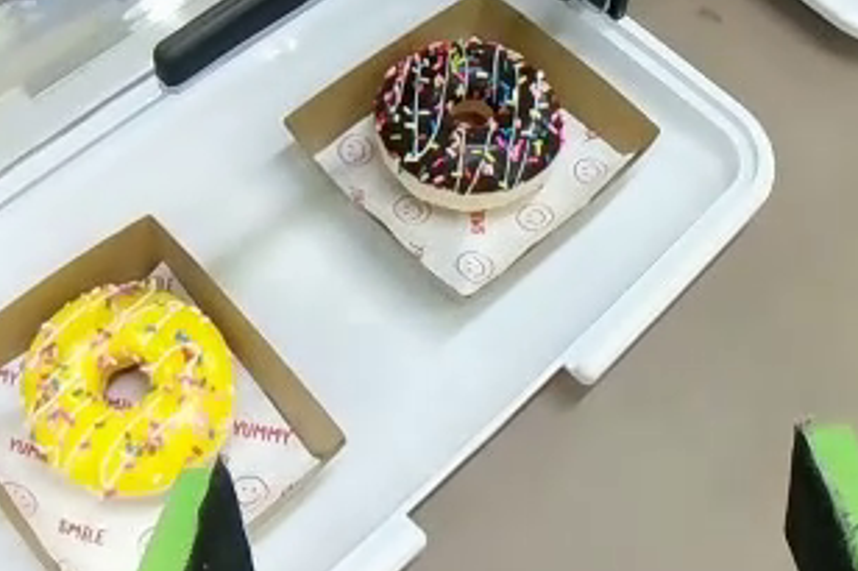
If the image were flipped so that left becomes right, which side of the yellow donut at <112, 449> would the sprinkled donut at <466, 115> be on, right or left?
left
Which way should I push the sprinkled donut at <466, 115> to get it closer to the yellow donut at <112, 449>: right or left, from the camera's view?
left
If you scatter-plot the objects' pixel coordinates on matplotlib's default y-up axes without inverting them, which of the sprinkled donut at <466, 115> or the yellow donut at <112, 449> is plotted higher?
the yellow donut
